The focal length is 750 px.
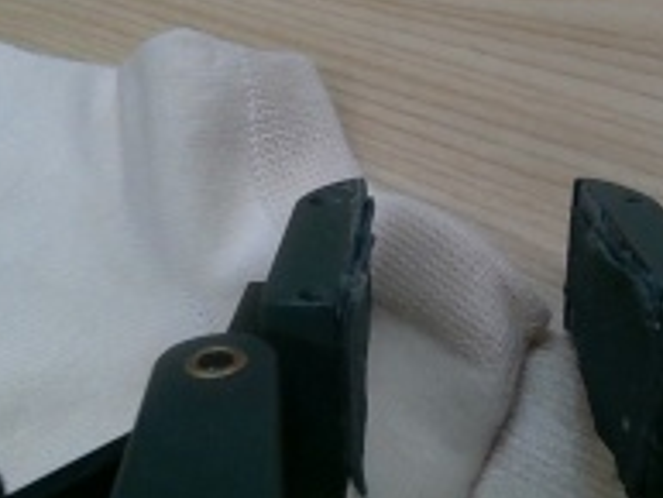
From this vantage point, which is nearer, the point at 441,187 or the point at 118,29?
the point at 441,187

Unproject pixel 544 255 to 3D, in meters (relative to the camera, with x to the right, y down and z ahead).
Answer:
(0.034, 0.001, 0.115)

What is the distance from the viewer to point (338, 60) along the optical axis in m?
0.14

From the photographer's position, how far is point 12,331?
0.430 feet

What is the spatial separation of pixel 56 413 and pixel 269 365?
0.07m

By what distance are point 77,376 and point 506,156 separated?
0.08 m

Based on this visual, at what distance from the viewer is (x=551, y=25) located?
0.14 m

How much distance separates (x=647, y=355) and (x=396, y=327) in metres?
0.04

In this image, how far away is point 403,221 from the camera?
9.9 cm

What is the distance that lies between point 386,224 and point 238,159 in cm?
3.6

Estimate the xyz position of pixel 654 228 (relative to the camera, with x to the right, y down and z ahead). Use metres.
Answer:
(0.035, -0.002, 0.079)

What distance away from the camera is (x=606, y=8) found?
135mm

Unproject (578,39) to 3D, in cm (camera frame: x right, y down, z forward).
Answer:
(4.6, -3.9, 13.3)

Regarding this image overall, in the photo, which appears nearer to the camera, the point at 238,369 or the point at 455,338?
the point at 238,369

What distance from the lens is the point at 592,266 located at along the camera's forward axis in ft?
0.27

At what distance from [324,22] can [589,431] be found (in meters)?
0.09

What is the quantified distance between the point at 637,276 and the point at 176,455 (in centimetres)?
4.6

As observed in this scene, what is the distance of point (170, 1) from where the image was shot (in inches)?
6.39

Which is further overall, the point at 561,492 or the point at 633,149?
the point at 633,149

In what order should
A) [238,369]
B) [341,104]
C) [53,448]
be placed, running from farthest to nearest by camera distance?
[341,104] → [53,448] → [238,369]

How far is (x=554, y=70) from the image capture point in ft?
0.43

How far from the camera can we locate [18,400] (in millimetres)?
125

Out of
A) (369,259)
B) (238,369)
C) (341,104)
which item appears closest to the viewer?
(238,369)
